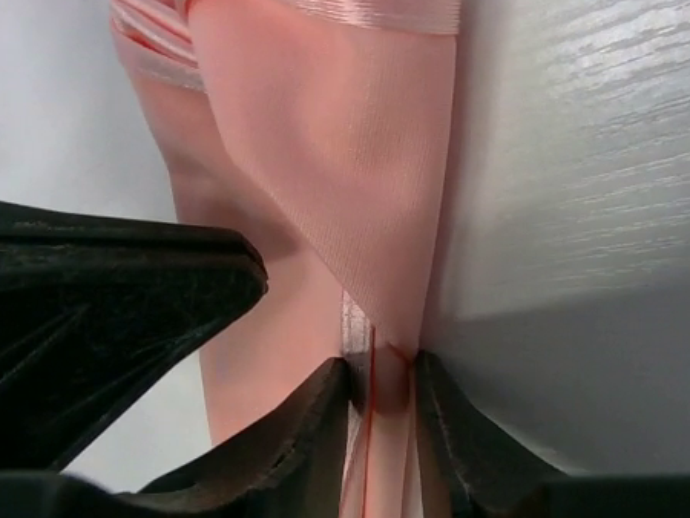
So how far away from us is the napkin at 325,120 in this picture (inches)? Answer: 5
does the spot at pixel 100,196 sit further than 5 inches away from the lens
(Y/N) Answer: Y
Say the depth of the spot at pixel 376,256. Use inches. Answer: 5
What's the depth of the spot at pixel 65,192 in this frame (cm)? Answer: 28
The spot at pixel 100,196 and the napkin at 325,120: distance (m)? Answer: 0.16
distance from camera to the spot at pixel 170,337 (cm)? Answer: 14
